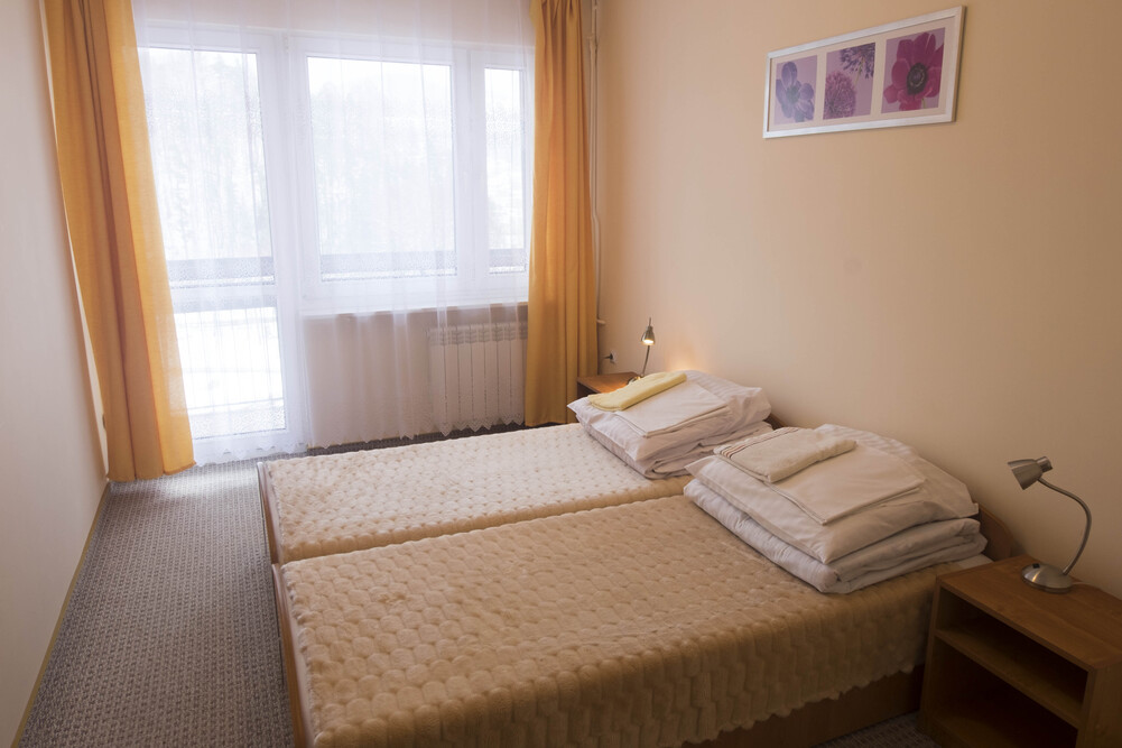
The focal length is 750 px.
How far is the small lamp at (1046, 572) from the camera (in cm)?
201.0
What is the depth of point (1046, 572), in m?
1.950
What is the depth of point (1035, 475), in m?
1.950
